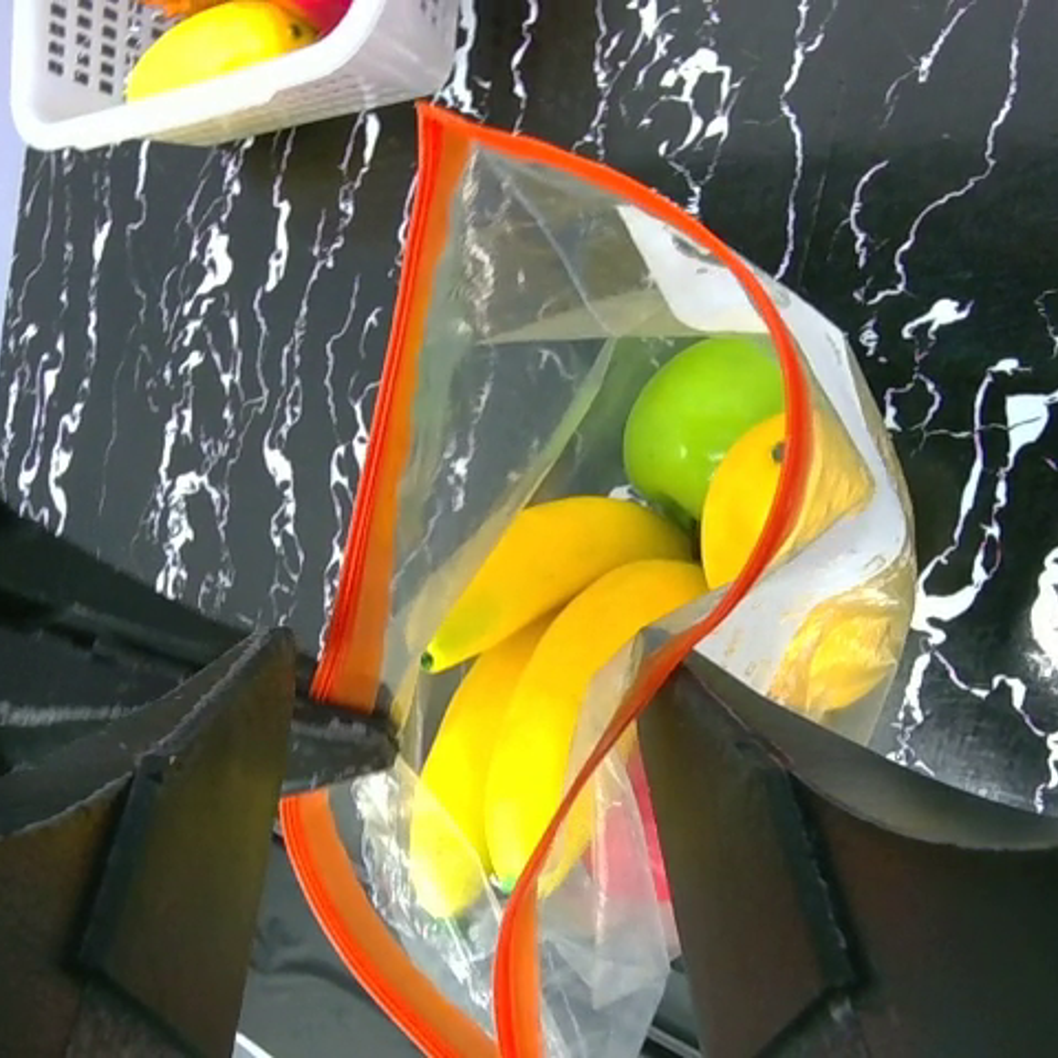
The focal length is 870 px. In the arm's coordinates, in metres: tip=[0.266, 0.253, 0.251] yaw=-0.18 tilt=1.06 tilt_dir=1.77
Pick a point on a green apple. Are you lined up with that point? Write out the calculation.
Green apple: at (719, 386)
Spot straight below the gripper: (798, 619)
Offset right in the picture ≈ -0.004 m
Offset up in the picture ≈ 0.080 m
Picture right, in the arm's axes = (cos(yaw), sin(yaw)) = (cos(-0.18), sin(-0.18)) = (0.984, -0.179)
Picture up, in the arm's axes = (-sin(yaw), cos(yaw)) = (0.179, 0.984)
Move = offset right × picture right + offset up × picture up = -0.004 × (0.984, -0.179) + 0.080 × (0.179, 0.984) = (0.010, 0.079) m
New position = tip + move = (0.266, 0.253) + (0.010, 0.079) = (0.276, 0.332) m
Length of the move = √(0.010² + 0.079²) = 0.080 m
Lined up (within 0.02 m)? 0.080 ≥ 0.02, so no
